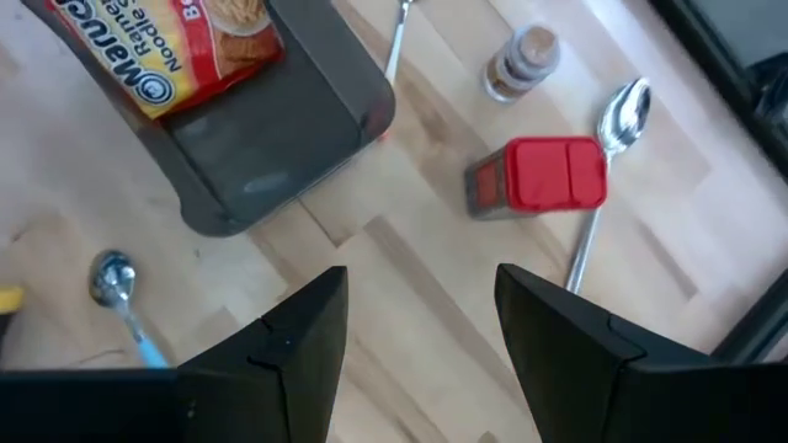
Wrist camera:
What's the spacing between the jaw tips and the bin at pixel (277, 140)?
About 9.0 inches.

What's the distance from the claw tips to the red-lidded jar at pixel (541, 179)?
Close to 6.5 inches.

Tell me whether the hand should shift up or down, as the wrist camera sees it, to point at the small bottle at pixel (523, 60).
I'd say up.

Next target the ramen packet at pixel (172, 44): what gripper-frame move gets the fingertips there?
I'd say 5.7 inches to the left, 2.8 inches up and 6.7 inches forward.

